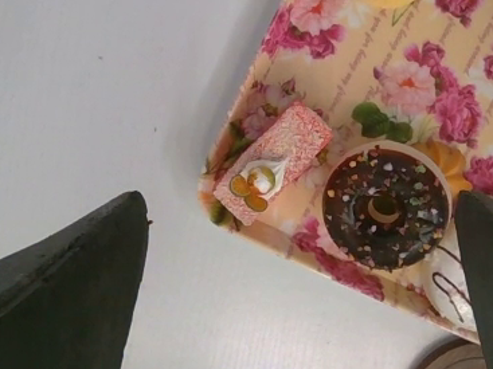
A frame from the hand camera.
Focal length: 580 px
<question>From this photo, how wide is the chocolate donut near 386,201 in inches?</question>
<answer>2.6 inches</answer>
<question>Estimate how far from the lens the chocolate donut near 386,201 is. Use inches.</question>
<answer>11.7 inches</answer>
